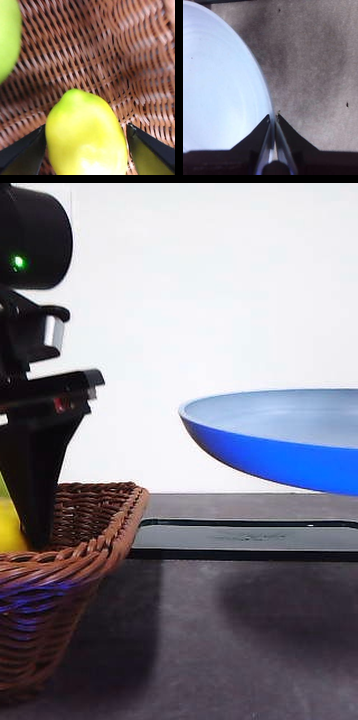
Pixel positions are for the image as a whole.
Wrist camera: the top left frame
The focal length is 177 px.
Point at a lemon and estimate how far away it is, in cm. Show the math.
Pixel: (84, 140)
Edges: (46, 137), (124, 137)
Span in pixels = 124 - 46 = 78 px
Actual span ≈ 5.2 cm
Depth = focal length · actual span / span in pixels = 177 · 5.2 / 78 = 11.8 cm
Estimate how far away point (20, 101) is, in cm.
15.3
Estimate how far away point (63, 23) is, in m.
0.151
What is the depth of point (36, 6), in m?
0.148
